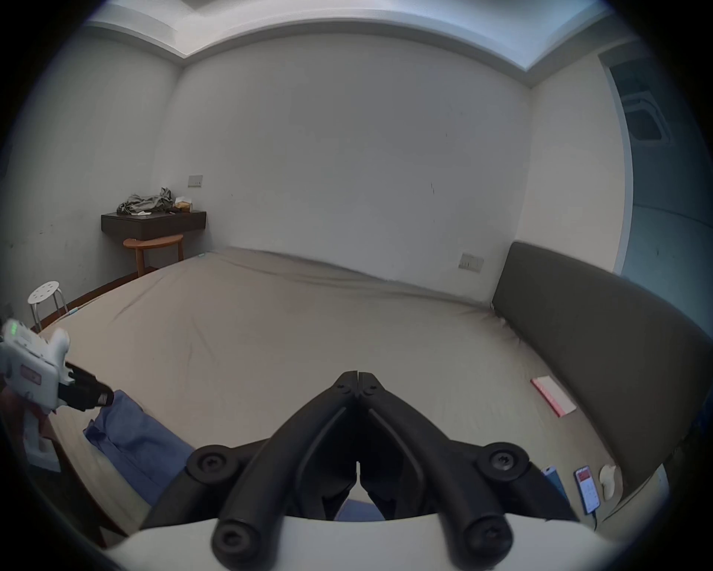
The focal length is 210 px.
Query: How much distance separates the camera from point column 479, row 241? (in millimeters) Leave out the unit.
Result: 1241
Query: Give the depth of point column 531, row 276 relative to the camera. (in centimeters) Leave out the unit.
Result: 93.0
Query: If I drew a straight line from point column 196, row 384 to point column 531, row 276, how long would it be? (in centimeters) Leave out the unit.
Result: 150.3
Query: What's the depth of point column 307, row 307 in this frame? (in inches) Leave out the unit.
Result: 32.4
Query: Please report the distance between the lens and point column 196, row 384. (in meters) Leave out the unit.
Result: 0.357
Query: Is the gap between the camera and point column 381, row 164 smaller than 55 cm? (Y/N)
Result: N
